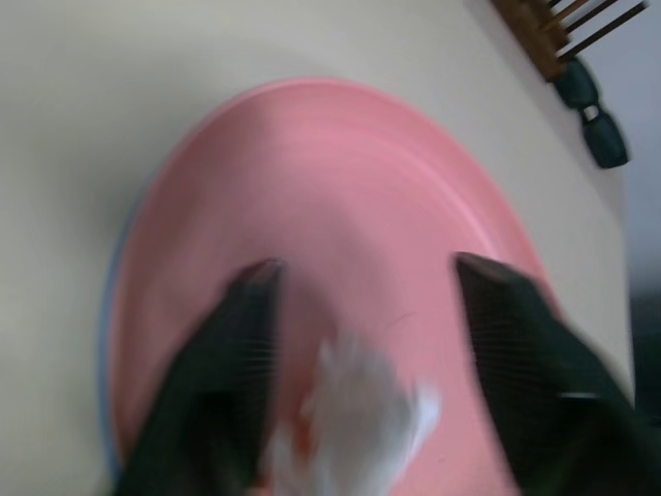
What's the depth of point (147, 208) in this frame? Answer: Depth: 0.109 meters.
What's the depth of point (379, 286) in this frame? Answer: Depth: 0.167 meters.
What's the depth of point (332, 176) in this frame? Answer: Depth: 0.173 meters.
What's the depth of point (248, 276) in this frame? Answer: Depth: 0.082 meters.
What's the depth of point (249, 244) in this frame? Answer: Depth: 0.135 meters.
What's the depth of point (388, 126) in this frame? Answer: Depth: 0.187 meters.
